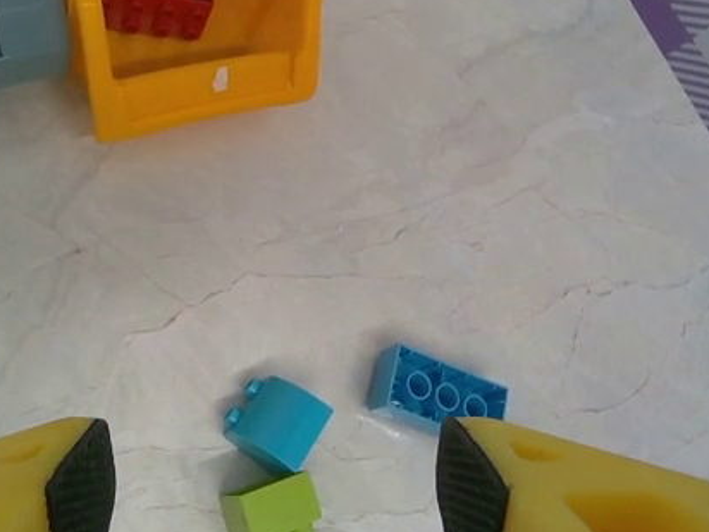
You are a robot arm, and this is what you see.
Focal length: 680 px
(1) A point one quarter of the way from the blue slope lego at <281, 426> toward the blue flat lego at <437, 384> lies on which side of the blue slope lego at <281, 426>, right or left?
Solution: Right.
(2) If x runs from the photo's left edge rightward, is the blue flat lego at <437, 384>'s x minus the blue slope lego at <281, 426>'s x positive?
Solution: Yes.
